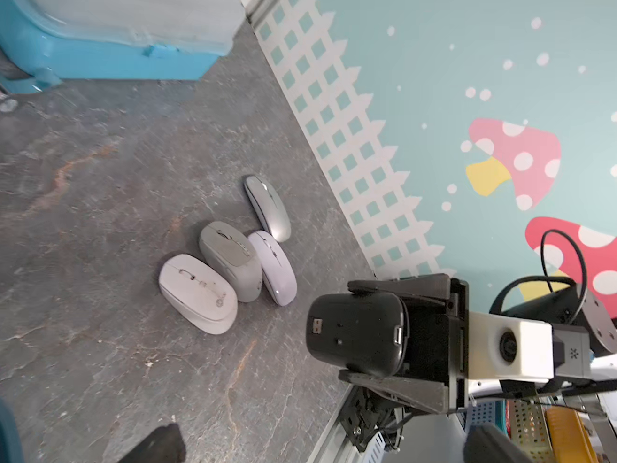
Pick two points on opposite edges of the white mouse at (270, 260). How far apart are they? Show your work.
Real size ≈ 11.1 cm
Edges: (258, 230), (289, 302)
Size in pixels = sqrt((289 - 258)^2 + (302 - 230)^2) = 78 px
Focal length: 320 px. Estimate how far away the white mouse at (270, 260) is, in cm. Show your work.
Distance from the camera = focal length * real size / size in pixels = 320 * 11.1 / 78 = 45.5 cm
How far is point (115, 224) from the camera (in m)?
0.33
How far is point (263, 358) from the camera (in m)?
0.41
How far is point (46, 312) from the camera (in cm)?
26.2
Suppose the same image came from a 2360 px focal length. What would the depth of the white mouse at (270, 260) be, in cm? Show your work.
Distance from the camera = focal length * real size / size in pixels = 2360 * 11.1 / 78 = 335.8 cm
